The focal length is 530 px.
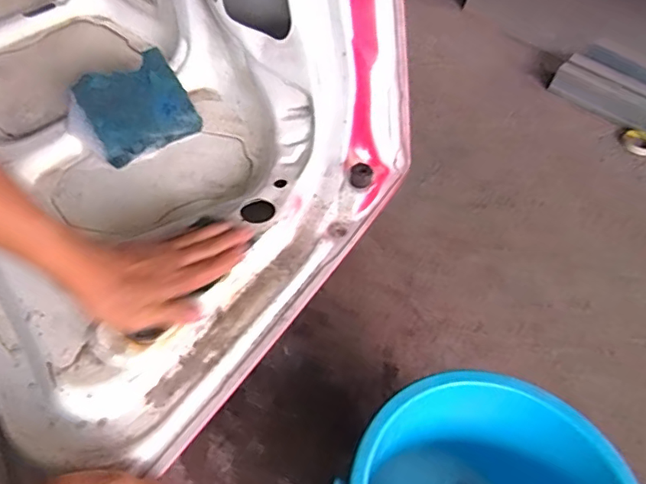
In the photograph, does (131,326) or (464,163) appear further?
(464,163)

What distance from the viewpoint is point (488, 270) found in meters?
1.298

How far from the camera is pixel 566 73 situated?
68.78 inches

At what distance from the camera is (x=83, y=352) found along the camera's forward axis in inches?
15.95

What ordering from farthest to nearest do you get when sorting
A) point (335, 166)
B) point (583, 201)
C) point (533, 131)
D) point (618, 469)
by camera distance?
point (533, 131), point (583, 201), point (618, 469), point (335, 166)

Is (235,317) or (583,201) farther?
(583,201)

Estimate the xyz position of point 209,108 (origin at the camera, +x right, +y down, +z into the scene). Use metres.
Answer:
(-0.147, -0.171, 0.676)

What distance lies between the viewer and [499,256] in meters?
1.322

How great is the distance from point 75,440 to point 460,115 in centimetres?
158.0

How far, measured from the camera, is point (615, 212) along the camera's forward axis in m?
1.451

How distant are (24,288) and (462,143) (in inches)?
53.07

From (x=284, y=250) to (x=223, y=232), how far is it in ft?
0.209

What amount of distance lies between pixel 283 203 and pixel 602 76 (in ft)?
5.177

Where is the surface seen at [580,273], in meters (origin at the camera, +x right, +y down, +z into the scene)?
(0.613, 0.076, 1.320)

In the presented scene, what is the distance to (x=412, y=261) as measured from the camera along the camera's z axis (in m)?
1.272

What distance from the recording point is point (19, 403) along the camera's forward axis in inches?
15.62

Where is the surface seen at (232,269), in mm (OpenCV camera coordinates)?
(-81, 25, 471)

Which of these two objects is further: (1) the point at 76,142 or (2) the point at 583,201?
(2) the point at 583,201

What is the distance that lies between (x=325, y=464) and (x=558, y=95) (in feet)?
4.631

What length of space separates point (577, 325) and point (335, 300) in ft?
1.785

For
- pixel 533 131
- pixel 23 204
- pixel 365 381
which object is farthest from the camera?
pixel 533 131

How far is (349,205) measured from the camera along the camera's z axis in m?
0.554

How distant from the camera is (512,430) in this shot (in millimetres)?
788
